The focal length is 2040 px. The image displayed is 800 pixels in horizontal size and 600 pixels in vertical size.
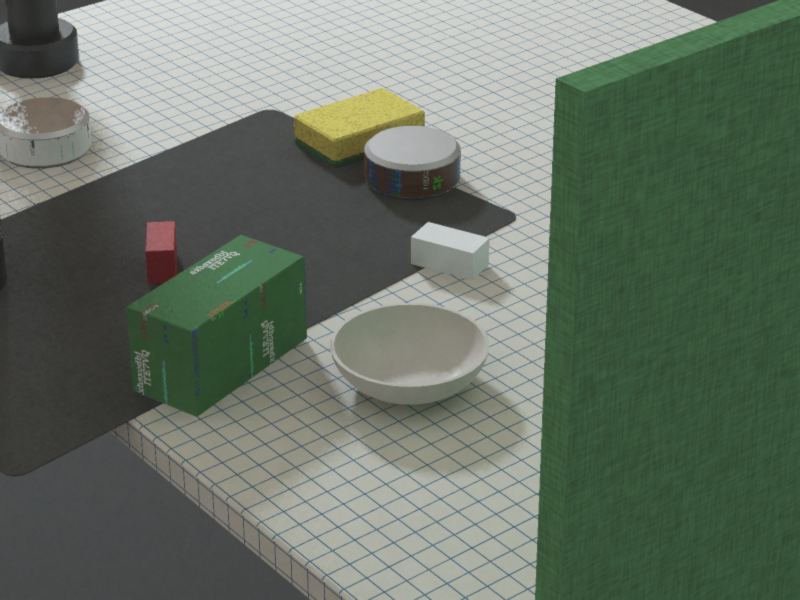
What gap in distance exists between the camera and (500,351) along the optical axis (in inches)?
61.68

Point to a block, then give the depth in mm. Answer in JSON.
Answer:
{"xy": [450, 251], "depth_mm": 1656}

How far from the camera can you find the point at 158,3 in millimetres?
2172

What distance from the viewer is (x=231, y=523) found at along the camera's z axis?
55.42 inches

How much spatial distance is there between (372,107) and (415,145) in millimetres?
99

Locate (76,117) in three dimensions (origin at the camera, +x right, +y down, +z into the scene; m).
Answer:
(-0.293, -0.165, 1.847)

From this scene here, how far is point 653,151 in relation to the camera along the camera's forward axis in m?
0.994

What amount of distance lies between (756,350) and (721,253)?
82 mm

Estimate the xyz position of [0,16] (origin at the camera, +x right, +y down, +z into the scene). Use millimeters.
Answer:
(-816, -579, 4163)

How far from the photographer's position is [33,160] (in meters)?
1.828

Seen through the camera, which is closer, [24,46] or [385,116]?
[385,116]

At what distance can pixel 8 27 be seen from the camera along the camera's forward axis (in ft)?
6.600

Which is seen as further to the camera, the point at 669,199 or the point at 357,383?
the point at 357,383

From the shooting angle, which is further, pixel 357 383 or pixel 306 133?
pixel 306 133

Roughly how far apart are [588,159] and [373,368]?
59.5 cm

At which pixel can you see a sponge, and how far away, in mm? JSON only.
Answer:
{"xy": [352, 125], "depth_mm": 1842}

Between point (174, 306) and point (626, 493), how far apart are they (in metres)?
0.488

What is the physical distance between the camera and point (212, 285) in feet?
4.939

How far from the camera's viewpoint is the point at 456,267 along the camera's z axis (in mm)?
1661
